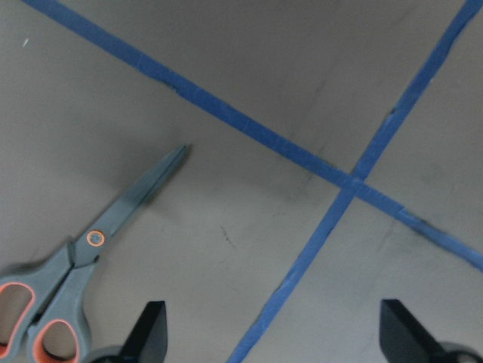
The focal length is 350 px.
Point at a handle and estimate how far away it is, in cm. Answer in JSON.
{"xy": [64, 310], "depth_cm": 22.8}
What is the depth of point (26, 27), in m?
0.196
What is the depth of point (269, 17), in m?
0.197
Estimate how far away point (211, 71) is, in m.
0.204
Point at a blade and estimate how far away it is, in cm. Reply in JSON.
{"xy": [104, 227], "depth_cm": 22.3}
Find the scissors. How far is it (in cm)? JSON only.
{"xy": [54, 285], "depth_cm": 22.5}
